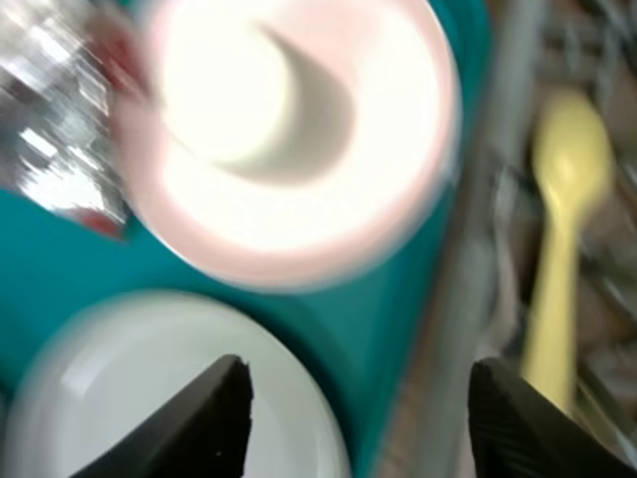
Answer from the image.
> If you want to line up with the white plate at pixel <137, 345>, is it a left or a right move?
Left.
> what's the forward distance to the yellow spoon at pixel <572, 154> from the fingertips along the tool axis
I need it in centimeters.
13.2 centimeters.
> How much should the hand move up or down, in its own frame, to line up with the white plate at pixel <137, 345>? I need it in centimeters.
12.4 centimeters down.
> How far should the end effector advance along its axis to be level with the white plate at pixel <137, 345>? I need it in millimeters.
153 millimeters.
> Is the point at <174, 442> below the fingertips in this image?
Yes.
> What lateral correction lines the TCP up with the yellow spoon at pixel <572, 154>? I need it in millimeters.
90 millimeters to the right.
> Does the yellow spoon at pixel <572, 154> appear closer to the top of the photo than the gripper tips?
Yes.
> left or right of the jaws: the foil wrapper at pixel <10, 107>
Left.
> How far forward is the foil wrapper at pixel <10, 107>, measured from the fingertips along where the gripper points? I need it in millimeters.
173 millimeters.
